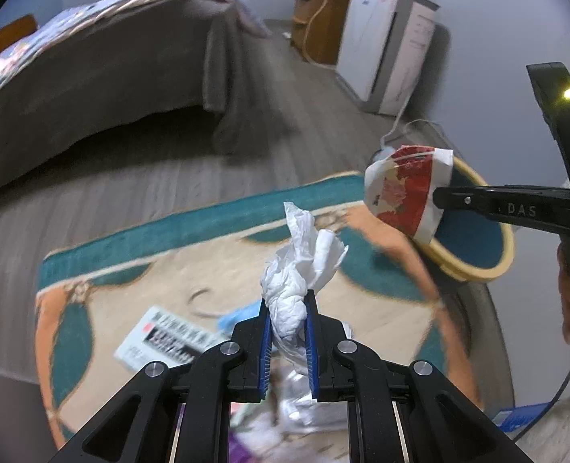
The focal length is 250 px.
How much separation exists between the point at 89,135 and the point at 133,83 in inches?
9.61

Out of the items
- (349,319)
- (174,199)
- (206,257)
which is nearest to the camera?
(349,319)

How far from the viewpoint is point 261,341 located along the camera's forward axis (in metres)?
0.080

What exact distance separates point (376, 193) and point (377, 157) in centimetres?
58.0

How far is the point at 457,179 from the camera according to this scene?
391 millimetres

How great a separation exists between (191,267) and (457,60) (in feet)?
3.586

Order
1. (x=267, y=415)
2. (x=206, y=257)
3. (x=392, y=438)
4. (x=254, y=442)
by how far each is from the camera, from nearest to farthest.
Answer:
(x=392, y=438) < (x=254, y=442) < (x=267, y=415) < (x=206, y=257)

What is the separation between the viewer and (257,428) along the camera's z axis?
0.500 ft

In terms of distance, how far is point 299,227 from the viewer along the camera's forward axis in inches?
4.92

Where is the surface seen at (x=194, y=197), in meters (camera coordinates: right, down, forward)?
(-0.232, -0.087, 0.606)

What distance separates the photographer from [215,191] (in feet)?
2.047

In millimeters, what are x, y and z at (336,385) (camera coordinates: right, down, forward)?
(15, 44, 60)

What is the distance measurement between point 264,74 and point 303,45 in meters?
0.416

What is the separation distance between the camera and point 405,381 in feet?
0.200

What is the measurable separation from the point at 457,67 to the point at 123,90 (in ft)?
3.729

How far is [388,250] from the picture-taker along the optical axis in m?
0.282

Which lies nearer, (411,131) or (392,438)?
(392,438)

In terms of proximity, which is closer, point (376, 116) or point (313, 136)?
point (313, 136)

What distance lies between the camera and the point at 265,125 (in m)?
0.809

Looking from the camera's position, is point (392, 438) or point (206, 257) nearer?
point (392, 438)

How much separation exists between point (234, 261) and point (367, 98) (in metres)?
0.959

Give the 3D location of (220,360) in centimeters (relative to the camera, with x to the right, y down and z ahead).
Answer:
(-2.0, 3.9, 6.7)

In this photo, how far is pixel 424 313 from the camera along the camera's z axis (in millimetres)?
236
